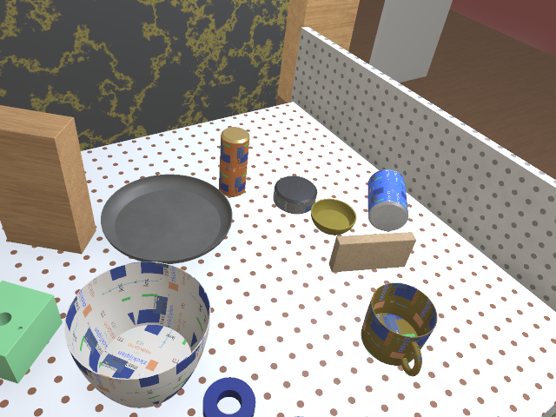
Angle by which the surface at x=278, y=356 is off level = 0 degrees
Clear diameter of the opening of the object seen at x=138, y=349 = 17 centimetres
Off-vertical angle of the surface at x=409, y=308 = 3 degrees
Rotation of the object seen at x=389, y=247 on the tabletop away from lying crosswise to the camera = 11 degrees
